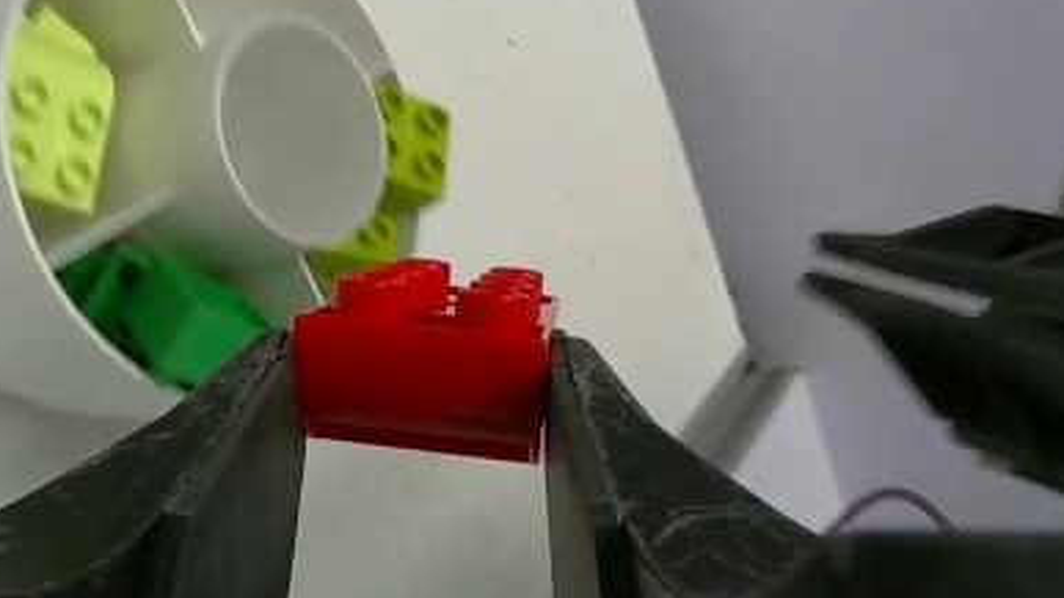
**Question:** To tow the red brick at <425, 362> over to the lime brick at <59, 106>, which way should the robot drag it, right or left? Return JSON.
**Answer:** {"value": "left"}

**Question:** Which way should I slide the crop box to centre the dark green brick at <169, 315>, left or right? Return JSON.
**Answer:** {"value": "left"}

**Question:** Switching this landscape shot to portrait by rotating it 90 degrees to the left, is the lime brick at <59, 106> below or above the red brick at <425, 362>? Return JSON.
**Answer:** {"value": "below"}

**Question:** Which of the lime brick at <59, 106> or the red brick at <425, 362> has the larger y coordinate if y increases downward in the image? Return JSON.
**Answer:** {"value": "the red brick"}

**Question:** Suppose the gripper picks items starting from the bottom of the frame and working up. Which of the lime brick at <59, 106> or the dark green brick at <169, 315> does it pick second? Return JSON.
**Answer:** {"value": "the lime brick"}

